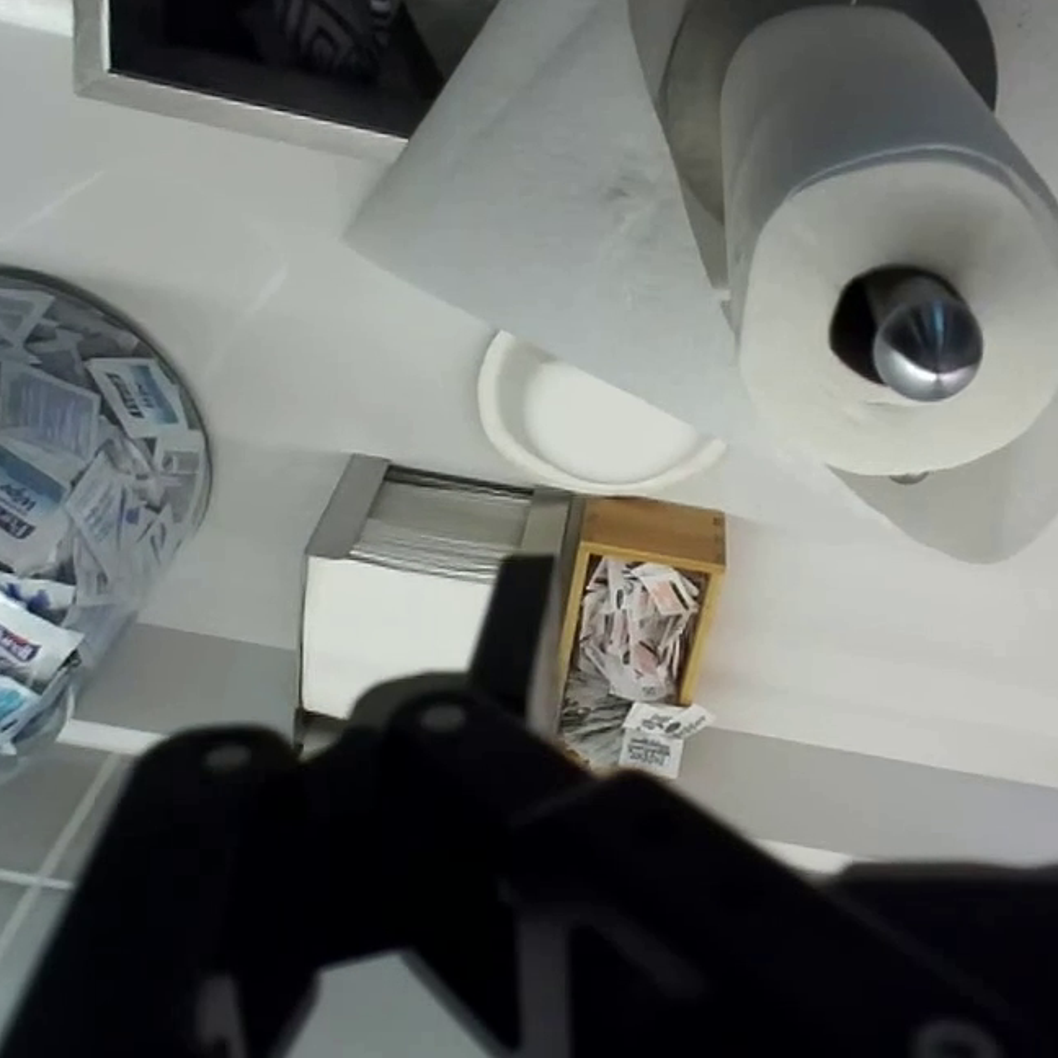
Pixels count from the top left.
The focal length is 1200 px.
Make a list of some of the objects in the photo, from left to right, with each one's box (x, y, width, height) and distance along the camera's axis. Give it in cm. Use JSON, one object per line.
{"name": "white round plate", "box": [478, 331, 245, 164], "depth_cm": 68.8}
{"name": "small wooden box", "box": [557, 498, 170, 207], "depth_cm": 72.3}

